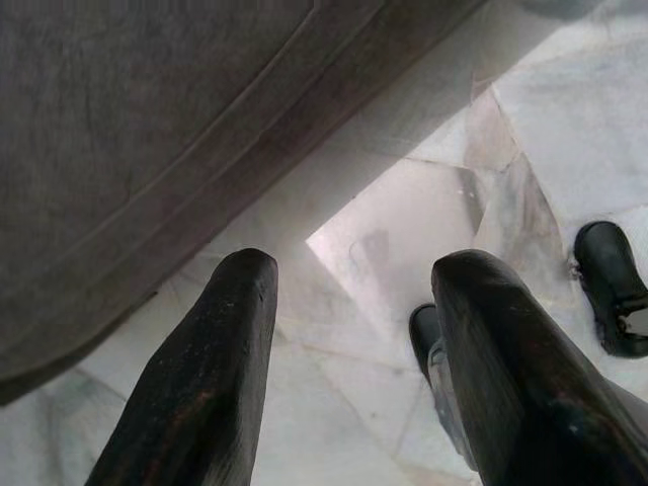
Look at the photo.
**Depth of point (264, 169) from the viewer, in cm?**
34.1 cm

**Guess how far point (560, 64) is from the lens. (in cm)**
60.5 cm

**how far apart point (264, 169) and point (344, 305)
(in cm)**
35.3 cm

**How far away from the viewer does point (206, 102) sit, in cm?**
25.5 cm

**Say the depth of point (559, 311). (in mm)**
615 mm

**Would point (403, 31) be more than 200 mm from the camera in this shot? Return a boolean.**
true

